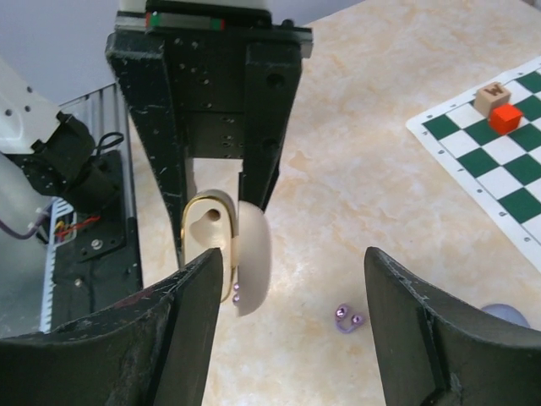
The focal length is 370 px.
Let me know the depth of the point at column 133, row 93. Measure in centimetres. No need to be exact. 15
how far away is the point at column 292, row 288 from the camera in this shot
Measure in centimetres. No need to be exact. 41
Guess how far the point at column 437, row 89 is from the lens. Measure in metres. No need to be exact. 0.52
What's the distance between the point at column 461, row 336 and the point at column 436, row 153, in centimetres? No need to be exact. 44
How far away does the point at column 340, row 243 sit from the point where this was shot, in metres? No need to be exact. 0.42
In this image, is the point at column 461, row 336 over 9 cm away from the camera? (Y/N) N
